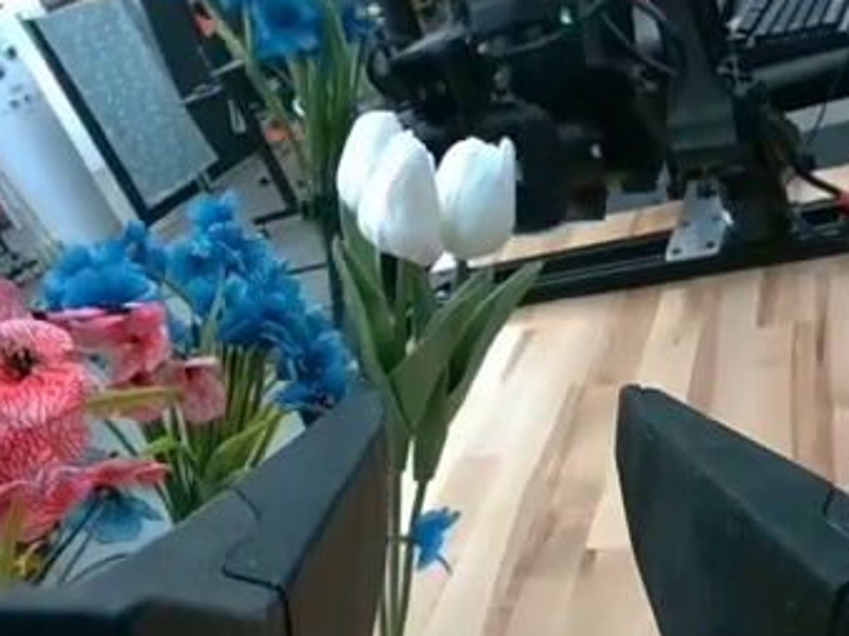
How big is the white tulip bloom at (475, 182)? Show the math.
Physical span ≈ 4.3 cm
Edges: (475, 138), (475, 256)
Apparent span = 256 - 138 = 118 px
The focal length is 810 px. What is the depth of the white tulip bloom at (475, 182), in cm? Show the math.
Distance from the camera = focal length × physical span / apparent span = 810 × 4.3 / 118 = 29.5 cm
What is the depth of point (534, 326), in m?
0.78
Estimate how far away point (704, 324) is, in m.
0.67
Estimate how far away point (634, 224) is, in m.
0.86
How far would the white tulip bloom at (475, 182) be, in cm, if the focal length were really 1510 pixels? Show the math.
Distance from the camera = focal length × physical span / apparent span = 1510 × 4.3 / 118 = 55.0 cm
